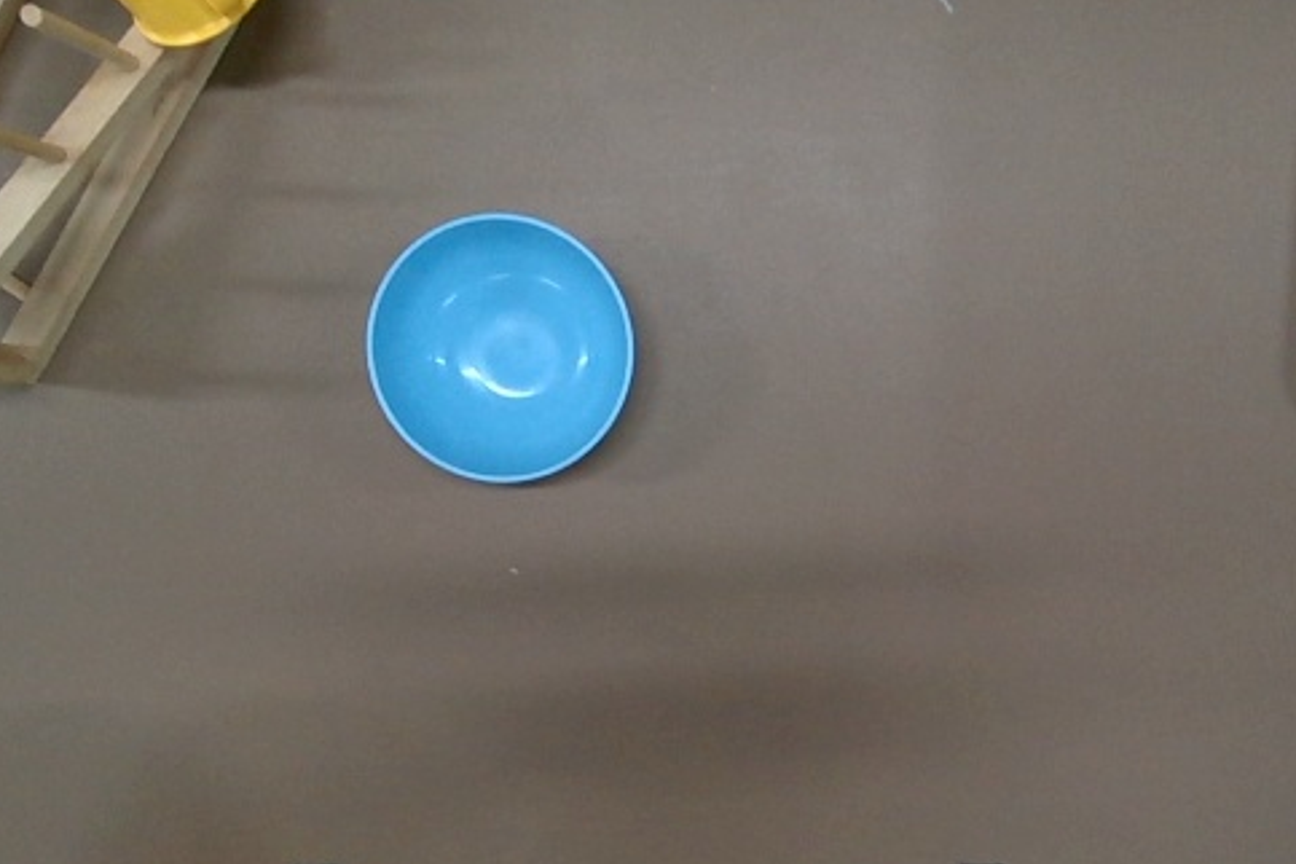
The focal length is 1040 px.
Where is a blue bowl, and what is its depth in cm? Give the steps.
Position in the image: (500, 336)
Edge pixels: (500, 216), (500, 481)
Span in pixels = 481 − 216 = 265 px
Real span ≈ 13.5 cm
Depth = focal length × real span / span in pixels = 1040 × 13.5 / 265 = 53.0 cm
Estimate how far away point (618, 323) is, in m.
0.534
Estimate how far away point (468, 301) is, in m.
0.551
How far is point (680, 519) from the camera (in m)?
0.586
